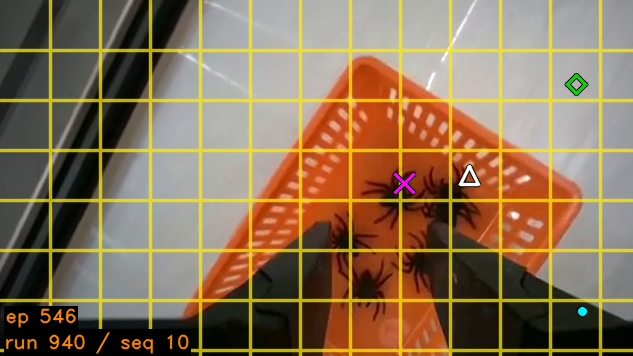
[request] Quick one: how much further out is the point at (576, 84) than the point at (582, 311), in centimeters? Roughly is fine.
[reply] 14cm
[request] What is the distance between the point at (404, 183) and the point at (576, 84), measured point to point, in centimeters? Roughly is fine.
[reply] 11cm
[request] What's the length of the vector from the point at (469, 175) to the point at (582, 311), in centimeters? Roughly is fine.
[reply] 15cm
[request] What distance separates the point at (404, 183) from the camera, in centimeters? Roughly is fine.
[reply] 21cm
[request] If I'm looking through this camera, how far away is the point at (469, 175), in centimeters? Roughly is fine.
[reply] 20cm
